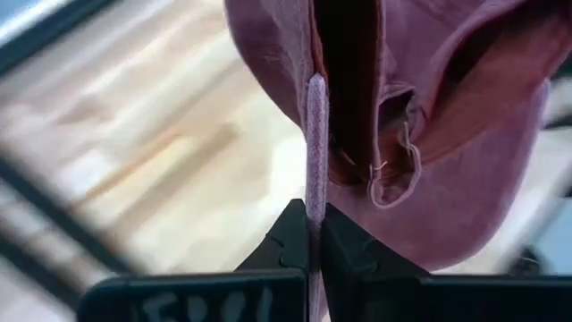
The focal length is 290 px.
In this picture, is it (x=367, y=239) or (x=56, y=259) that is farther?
(x=56, y=259)

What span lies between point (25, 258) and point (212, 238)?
0.198m

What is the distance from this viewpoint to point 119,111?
34.6cm

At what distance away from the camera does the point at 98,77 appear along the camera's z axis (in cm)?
33.8

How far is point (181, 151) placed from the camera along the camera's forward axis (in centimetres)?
36.8

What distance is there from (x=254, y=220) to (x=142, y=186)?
5.81 inches

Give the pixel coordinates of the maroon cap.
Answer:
(315, 179)

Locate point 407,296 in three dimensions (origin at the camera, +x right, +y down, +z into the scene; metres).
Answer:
(0.017, 0.019, 0.042)

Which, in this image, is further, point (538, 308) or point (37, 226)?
point (37, 226)

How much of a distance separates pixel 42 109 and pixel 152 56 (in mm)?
134

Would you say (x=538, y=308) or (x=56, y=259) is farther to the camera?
(x=56, y=259)

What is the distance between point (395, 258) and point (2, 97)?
1.393 ft

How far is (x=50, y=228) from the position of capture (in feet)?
1.053

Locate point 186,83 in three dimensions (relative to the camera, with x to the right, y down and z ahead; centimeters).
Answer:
(-13.0, -10.2, 36.8)

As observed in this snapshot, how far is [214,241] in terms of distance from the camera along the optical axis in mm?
380

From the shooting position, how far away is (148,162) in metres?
0.357

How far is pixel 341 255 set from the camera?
70mm

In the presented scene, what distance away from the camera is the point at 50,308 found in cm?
31.6
